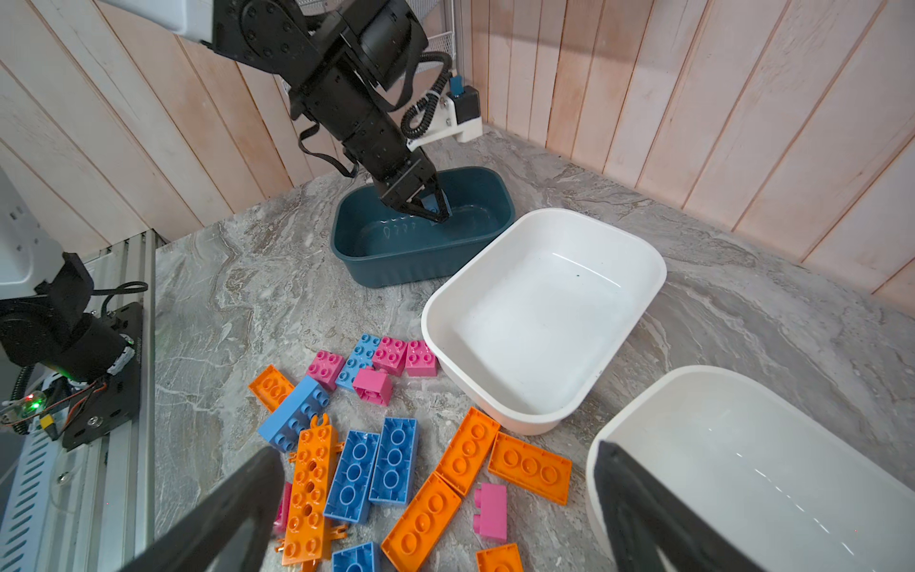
Query: To get to the dark teal container at (376, 231), which way along the depth axis does the blue lego at (392, 477) move, closer to the camera or farther from it?
Result: farther
Query: Horizontal direction for moving the dark teal container at (376, 231) to the orange brick at (535, 469)? (left/right)
Result: right
Query: Compared with the orange brick at (535, 469), is the blue lego at (392, 477) on the right or the left in the picture?
Result: left
Query: Is the blue lego at (392, 477) less wide than 2 cm? True or false?
Result: false
Query: can you tell me if the orange brick at (535, 469) is down or up from the dark teal container at (376, 231) in the picture?
Result: down
Query: Taking the dark teal container at (376, 231) as the reference, is the orange brick at (535, 469) farther or closer from the camera's point of view?
Result: closer
